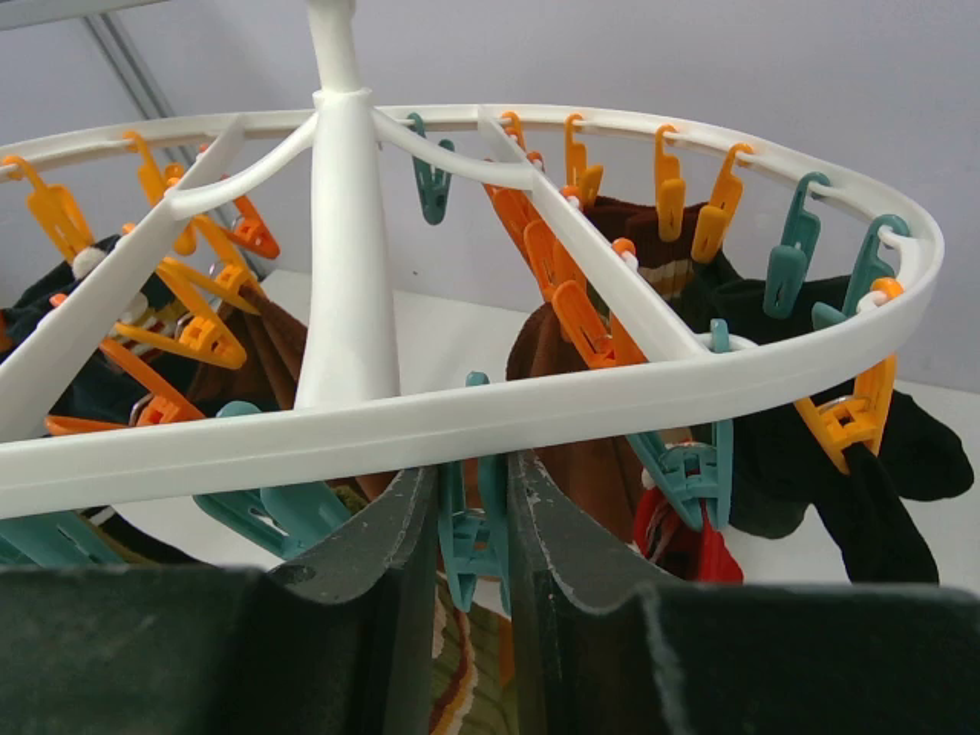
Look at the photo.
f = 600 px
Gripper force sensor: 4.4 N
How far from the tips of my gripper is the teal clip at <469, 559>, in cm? Roughly 2.8 centimeters
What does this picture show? A white plastic drying rack with orange, yellow and teal clips holding dark, brown, red and patterned cloth items, seen with a dark gripper in front.
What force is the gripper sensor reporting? 4.4 N
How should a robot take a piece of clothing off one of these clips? Squeeze the clip open first, then pull the cloth away gently so it doesn't tear or snag.
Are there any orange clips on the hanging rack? Yes, there are several.
